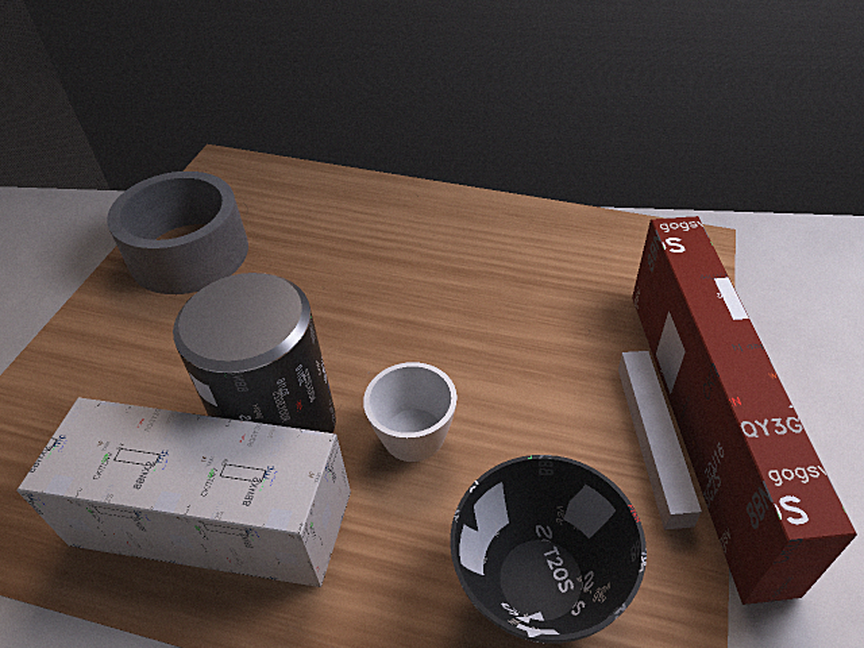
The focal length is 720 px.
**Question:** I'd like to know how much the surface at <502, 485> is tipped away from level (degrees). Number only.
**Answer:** 71

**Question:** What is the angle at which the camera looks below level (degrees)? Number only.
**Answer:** 48

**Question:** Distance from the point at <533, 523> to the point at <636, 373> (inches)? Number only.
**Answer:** 5.1

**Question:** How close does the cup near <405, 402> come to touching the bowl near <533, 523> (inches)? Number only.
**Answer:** 1.9

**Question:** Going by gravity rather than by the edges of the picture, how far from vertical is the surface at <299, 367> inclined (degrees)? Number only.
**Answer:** 0

